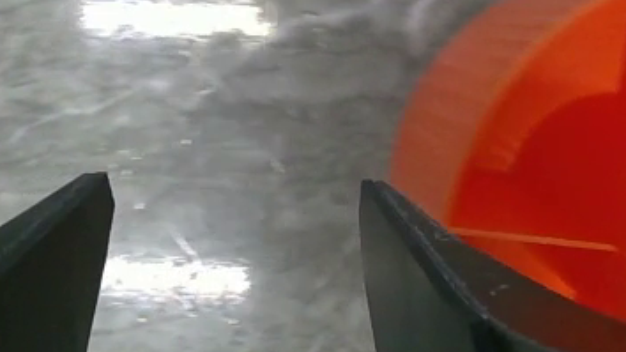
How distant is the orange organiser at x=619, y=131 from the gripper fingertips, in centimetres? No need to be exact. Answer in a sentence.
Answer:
The straight-line distance between the gripper tips and the orange organiser is 12 cm.
